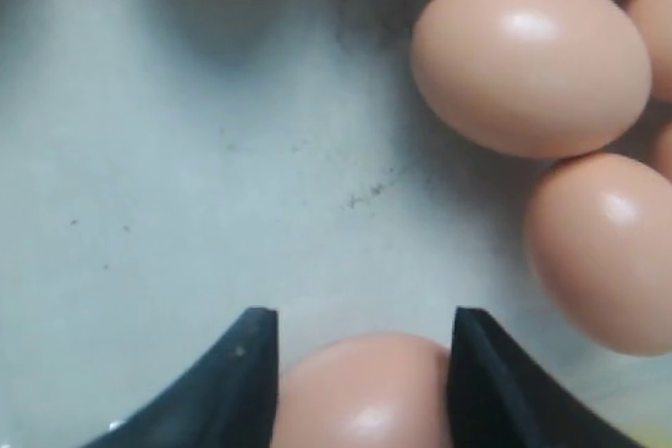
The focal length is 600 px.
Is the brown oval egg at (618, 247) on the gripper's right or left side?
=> Right.
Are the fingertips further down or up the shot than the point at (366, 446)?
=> Up.
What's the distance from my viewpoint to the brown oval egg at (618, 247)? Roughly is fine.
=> 5in.
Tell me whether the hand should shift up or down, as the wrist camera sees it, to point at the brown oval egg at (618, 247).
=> Up.
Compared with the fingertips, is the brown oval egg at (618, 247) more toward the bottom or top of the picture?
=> Top.
